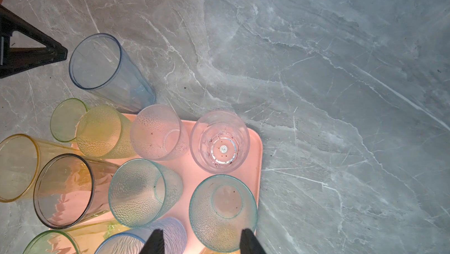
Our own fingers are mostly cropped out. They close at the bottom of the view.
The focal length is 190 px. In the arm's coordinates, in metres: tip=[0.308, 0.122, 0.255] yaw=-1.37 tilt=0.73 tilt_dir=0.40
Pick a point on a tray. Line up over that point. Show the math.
Tray: pixel (184, 165)
Where the gripper would land: (225, 208)
Gap right in the image ≈ -0.084 m
Gap up in the image ≈ 0.058 m
Image right, in the arm's axes = (cos(yaw), sin(yaw)) = (cos(-1.37), sin(-1.37)) = (0.199, -0.980)
Image up, in the arm's axes = (-sin(yaw), cos(yaw)) = (0.980, 0.199)
Move = gap right × image right + gap up × image up = -0.084 × (0.199, -0.980) + 0.058 × (0.980, 0.199) = (0.040, 0.094) m
Goal = tip + move = (0.308, 0.122) + (0.040, 0.094) = (0.348, 0.216) m
Length of the move = √(0.040² + 0.094²) = 0.102 m
Lined up before the move (within 0.02 m)? 0.102 ≥ 0.02, so no
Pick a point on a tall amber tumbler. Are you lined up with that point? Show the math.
Tall amber tumbler: pixel (19, 158)
Where the gripper would land: (225, 208)
Gap right in the image ≈ -0.282 m
Gap up in the image ≈ 0.055 m
Image right, in the arm's axes = (cos(yaw), sin(yaw)) = (cos(-1.37), sin(-1.37)) = (0.199, -0.980)
Image up, in the arm's axes = (-sin(yaw), cos(yaw)) = (0.980, 0.199)
Move = gap right × image right + gap up × image up = -0.282 × (0.199, -0.980) + 0.055 × (0.980, 0.199) = (-0.002, 0.287) m
Goal = tip + move = (0.308, 0.122) + (-0.002, 0.287) = (0.306, 0.409) m
Length of the move = √((-0.002)² + 0.287²) = 0.287 m
Lined up (within 0.02 m)? 0.287 ≥ 0.02, so no
